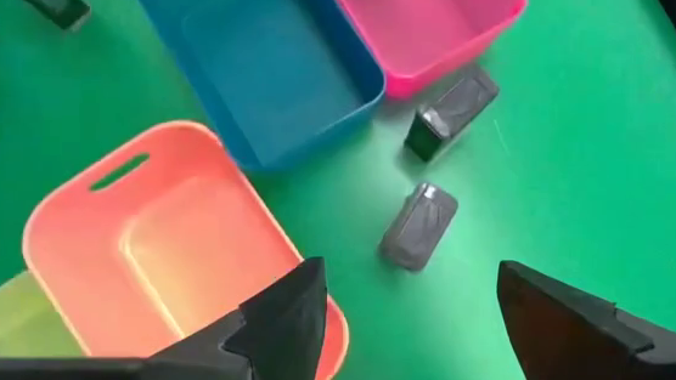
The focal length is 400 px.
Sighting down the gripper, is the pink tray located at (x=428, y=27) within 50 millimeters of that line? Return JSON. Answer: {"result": false}
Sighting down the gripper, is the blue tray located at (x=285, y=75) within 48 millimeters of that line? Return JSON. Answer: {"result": false}
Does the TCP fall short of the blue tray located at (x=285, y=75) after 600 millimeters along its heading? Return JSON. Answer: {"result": false}
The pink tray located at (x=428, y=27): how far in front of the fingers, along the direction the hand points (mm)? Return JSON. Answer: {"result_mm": 301}
